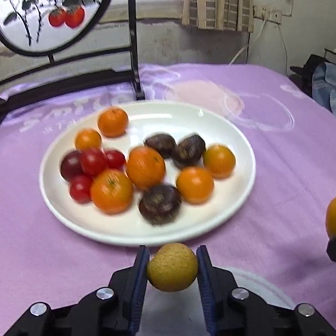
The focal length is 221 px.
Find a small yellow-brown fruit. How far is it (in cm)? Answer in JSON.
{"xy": [172, 267], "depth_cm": 10.4}
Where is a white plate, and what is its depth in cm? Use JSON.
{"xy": [212, 116], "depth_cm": 30.6}
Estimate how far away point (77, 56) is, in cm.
33.9
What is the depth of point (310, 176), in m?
0.269
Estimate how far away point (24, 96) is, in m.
0.364
